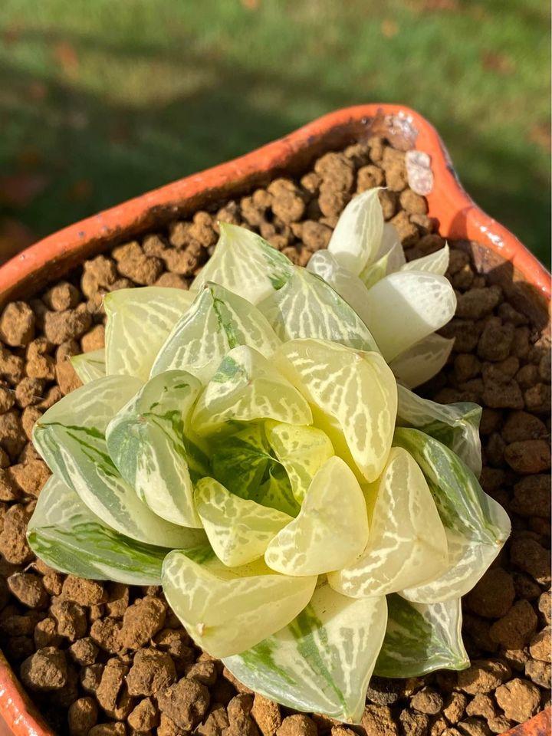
In three-dimensional space, how far apart are the rosette of leaves located at column 280, row 464 and the pointed succulent leaf located at column 94, row 463? Use a full sentence.
The distance from the rosette of leaves located at column 280, row 464 to the pointed succulent leaf located at column 94, row 463 is 0.9 inches.
From where this photo was taken, how far away is the pointed succulent leaf located at column 94, row 463? Use a full sentence.
The depth of the pointed succulent leaf located at column 94, row 463 is 5.9 inches.
What's the camera depth reading for the brown clay pebble located at column 185, row 703? Use a full sentence.
Along the camera's viewing axis, the brown clay pebble located at column 185, row 703 is 6.2 inches out.
Which one is closer to the lens, pixel column 169, row 426 or pixel column 47, row 583, in this image? Use a full sentence.
Of pixel column 169, row 426 and pixel column 47, row 583, the shallower in depth is pixel column 169, row 426.
So how far away from us is the rosette of leaves located at column 280, row 464 in this picture? Use a full sentence.
The depth of the rosette of leaves located at column 280, row 464 is 6.1 inches.
